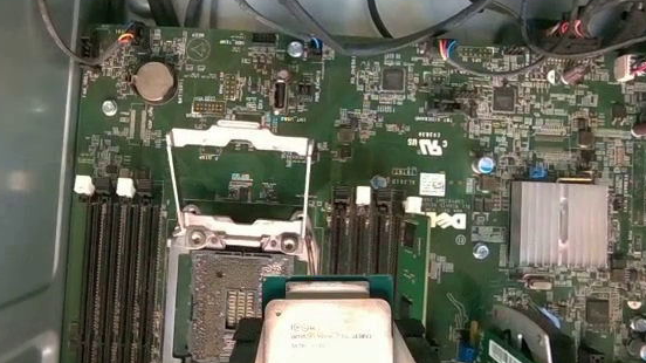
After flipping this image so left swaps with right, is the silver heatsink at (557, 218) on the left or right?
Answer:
left
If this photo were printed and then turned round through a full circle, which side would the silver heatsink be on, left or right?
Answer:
right
